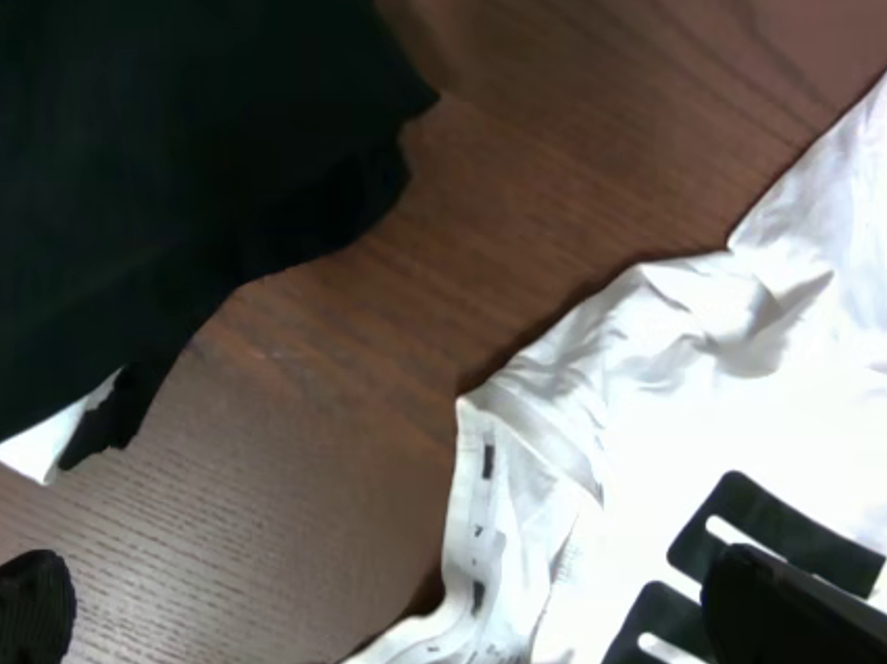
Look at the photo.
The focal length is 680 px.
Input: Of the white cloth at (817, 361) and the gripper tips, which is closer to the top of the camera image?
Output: the white cloth at (817, 361)
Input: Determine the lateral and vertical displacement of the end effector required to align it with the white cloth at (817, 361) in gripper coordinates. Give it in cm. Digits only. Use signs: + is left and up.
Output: (-18.7, -6.4)
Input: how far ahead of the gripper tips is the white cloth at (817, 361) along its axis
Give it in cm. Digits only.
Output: 19.1
